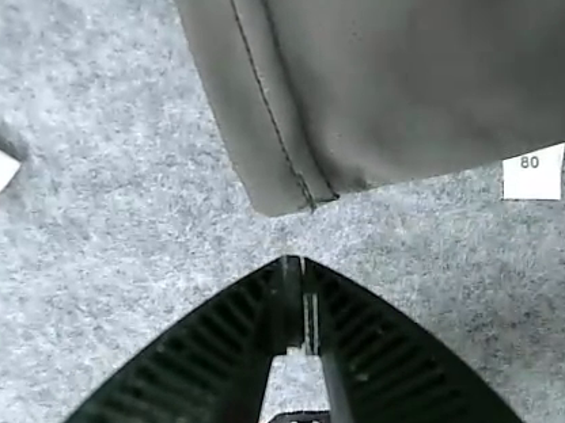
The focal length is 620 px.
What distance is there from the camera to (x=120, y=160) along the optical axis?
17.0cm

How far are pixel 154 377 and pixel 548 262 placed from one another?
0.14m

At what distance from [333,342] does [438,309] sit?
0.338 feet

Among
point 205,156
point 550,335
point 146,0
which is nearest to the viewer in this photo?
point 146,0

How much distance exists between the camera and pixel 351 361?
0.322 ft

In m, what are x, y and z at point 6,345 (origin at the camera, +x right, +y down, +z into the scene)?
(-0.090, 0.043, 0.213)

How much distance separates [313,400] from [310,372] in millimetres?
13

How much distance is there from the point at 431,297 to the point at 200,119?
0.09 metres

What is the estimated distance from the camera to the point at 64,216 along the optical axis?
182 mm

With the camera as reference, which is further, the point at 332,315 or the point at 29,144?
the point at 29,144

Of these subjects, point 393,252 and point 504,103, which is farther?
point 393,252

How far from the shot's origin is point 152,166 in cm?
17.1

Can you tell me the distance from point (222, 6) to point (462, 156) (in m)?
0.07

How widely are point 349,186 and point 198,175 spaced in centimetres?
4.2

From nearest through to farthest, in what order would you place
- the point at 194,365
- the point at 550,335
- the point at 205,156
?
the point at 194,365 → the point at 205,156 → the point at 550,335

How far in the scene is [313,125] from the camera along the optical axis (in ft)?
0.53

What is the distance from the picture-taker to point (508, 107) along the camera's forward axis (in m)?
0.15

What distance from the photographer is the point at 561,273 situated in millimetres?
188

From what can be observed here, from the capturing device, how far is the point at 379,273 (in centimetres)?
19.0

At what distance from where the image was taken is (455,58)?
5.89 inches

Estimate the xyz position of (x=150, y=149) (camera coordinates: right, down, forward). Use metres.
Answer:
(-0.036, -0.017, 0.168)

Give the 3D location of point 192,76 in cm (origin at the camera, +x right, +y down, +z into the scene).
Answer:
(-2.3, -3.4, 15.6)
